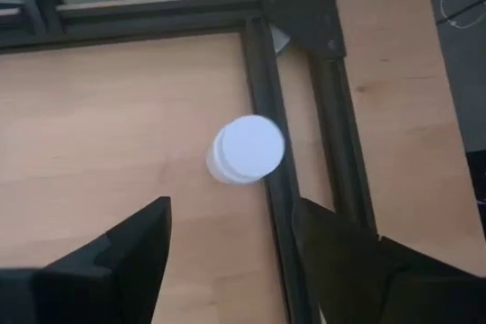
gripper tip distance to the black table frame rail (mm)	201
